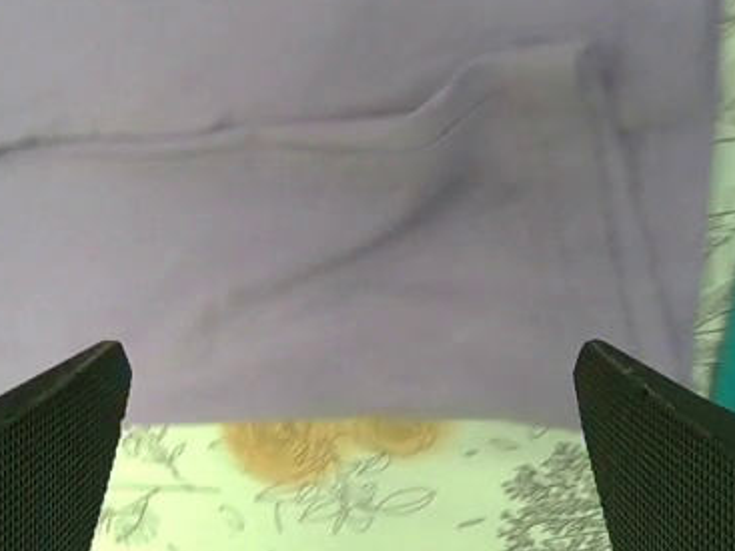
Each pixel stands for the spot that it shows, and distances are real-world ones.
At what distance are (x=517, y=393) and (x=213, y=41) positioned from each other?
14.0 cm

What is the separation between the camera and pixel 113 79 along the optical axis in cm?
24.0

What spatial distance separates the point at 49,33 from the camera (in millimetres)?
241

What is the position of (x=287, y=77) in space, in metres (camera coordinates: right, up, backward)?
(-0.024, 0.058, -0.228)

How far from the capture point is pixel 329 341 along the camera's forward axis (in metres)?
0.25

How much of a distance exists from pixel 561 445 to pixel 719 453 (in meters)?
0.16

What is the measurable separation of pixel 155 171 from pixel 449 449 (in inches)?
5.09

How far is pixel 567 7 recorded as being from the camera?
0.21m

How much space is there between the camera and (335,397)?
25.9cm

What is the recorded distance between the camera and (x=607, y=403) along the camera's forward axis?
13.1cm

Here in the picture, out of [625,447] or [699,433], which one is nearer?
[699,433]

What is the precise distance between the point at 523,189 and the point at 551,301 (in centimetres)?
3.5

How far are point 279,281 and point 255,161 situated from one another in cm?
3.9

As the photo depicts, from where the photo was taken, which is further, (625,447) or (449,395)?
(449,395)

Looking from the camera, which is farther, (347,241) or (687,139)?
(347,241)

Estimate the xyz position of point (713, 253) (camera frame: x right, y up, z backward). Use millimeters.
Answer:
(95, 6, -217)

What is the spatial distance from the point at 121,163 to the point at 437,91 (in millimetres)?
104

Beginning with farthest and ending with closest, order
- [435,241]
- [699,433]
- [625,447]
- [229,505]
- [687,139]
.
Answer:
[229,505]
[435,241]
[687,139]
[625,447]
[699,433]

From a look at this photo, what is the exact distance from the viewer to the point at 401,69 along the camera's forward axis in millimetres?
220

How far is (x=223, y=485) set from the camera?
0.920ft

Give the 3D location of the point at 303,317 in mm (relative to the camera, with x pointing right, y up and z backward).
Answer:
(-21, -13, -252)

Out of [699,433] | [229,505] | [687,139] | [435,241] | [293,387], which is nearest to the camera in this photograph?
[699,433]

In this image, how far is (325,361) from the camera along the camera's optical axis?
25.5 cm
